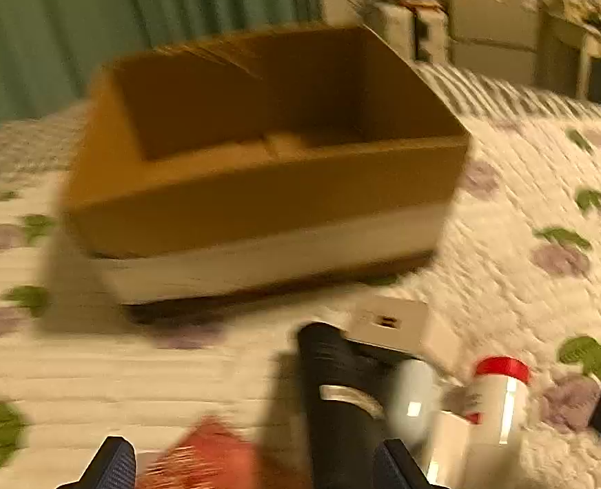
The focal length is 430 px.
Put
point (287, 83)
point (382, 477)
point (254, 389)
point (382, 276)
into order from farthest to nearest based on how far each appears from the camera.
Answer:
point (287, 83), point (382, 276), point (254, 389), point (382, 477)

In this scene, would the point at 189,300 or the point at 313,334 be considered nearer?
the point at 313,334

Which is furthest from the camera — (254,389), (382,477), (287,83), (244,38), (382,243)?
(287,83)

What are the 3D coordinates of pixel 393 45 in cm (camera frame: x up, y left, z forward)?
(82.4, -38.8, 157.8)

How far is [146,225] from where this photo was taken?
0.196 m

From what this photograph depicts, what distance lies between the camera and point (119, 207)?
0.601ft

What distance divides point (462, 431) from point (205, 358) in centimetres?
14.6

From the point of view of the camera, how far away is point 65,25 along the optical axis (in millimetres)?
1296

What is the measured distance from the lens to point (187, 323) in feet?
0.843

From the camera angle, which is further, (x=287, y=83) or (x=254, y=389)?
(x=287, y=83)

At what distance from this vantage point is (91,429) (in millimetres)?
188

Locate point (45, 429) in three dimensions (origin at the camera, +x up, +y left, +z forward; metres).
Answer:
(-0.095, 0.138, 0.182)

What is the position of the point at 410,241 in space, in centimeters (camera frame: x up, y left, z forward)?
(0.4, -6.7, 25.4)

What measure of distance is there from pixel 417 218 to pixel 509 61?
70.18 inches

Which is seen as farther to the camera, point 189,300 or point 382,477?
point 189,300

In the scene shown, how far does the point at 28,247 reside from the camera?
299 millimetres

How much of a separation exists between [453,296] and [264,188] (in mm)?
150

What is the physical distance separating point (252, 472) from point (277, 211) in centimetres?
12.7

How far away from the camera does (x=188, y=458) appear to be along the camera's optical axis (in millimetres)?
177

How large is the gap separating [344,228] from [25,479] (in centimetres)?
21.7

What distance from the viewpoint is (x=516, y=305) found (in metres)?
0.253

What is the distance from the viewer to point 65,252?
29.8 centimetres

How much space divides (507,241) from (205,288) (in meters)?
0.224
